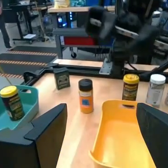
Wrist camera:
<question>Let me know the length of the black-lidded orange jar @ x=85, y=95. Measure in cm.</question>
<answer>11.9</answer>
<question>How wide is the black-lidded orange jar @ x=85, y=95 from the gripper's point of view? Measure in cm.</question>
<answer>4.2</answer>
